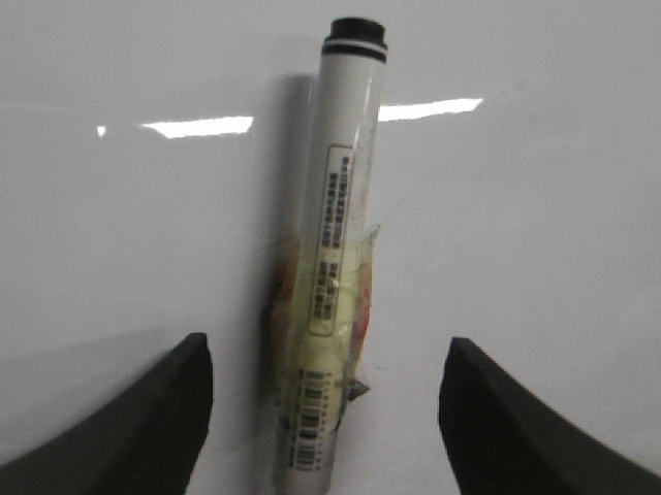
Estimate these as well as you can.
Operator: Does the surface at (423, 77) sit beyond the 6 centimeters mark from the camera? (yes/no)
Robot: Yes.
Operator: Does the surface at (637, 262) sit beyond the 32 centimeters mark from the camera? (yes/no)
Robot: No.
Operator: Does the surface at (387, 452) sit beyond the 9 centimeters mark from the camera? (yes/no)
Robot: Yes.
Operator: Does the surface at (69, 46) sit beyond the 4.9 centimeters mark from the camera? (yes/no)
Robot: Yes.
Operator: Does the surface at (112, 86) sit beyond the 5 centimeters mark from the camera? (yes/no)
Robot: Yes.
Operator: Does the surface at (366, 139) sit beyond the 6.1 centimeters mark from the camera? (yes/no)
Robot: Yes.
